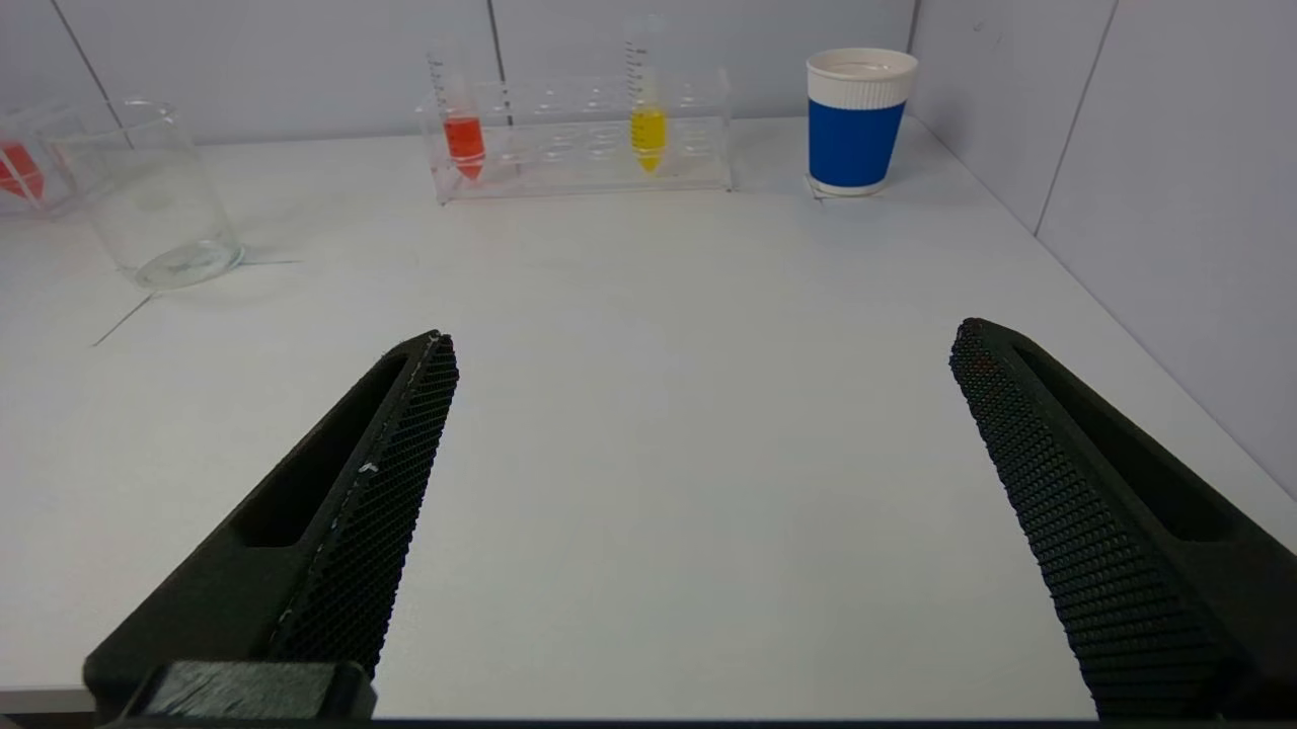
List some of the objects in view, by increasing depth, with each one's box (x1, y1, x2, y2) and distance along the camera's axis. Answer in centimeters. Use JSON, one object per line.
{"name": "clear glass beaker", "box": [48, 98, 243, 291], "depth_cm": 40.2}
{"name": "blue white paper cup", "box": [807, 49, 918, 195], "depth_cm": 44.8}
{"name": "tube with yellow liquid", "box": [624, 15, 668, 175], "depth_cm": 49.9}
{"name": "tube with red liquid", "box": [428, 39, 485, 180], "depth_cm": 50.7}
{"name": "clear test tube rack", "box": [417, 69, 733, 206], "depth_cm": 63.2}

